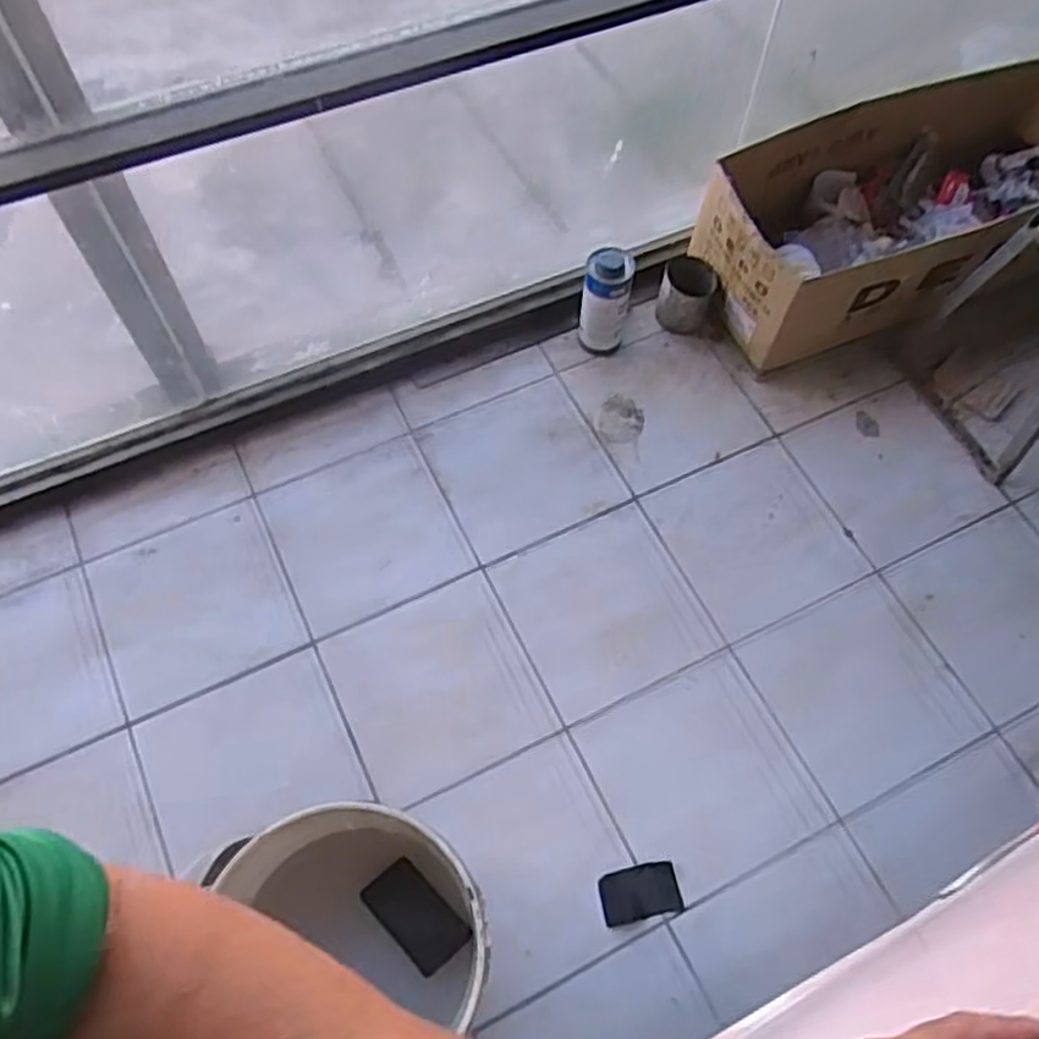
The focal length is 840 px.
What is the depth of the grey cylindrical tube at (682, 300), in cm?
166.3
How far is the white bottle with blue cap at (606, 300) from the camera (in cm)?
158.4
